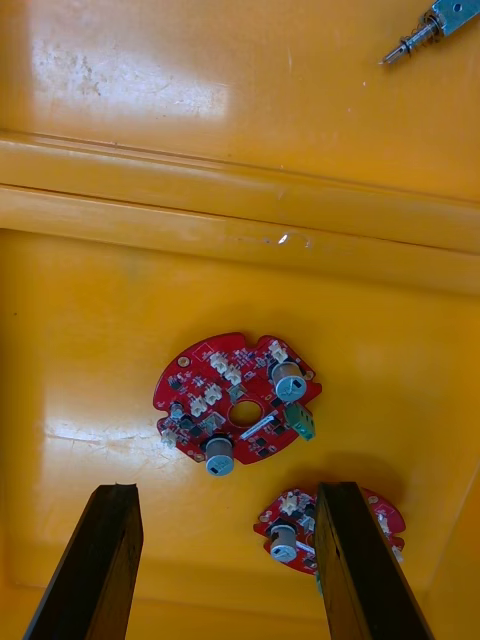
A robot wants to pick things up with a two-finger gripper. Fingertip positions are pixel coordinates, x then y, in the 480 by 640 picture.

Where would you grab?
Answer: [[157, 354], [254, 462]]

